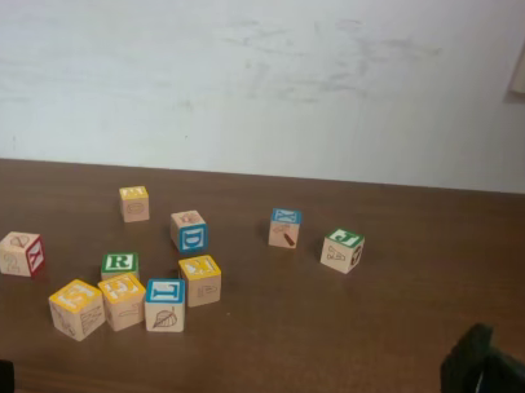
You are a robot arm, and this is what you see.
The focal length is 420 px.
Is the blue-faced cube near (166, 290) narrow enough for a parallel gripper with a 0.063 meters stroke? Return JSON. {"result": true}
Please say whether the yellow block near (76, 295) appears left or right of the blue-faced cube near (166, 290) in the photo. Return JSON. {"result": "left"}
